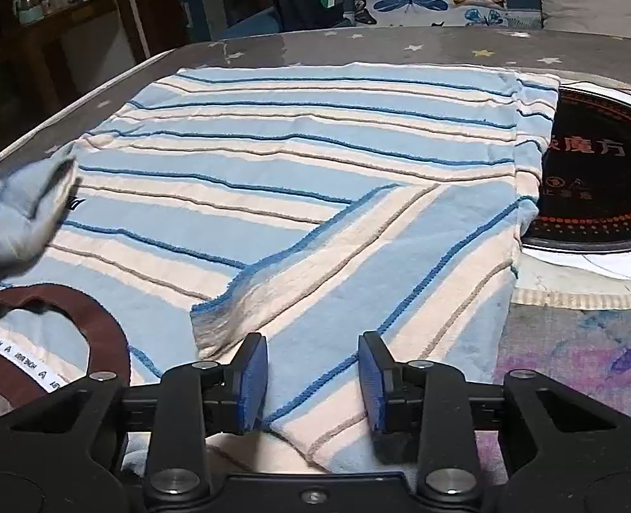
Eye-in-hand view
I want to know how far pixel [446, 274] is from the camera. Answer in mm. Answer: approximately 187 mm
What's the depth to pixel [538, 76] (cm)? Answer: approximately 37.2 cm
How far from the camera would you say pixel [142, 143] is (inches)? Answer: approximately 14.8 in
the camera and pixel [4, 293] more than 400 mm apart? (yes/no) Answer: no
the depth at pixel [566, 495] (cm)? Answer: approximately 5.0 cm
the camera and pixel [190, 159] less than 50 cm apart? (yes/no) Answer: yes
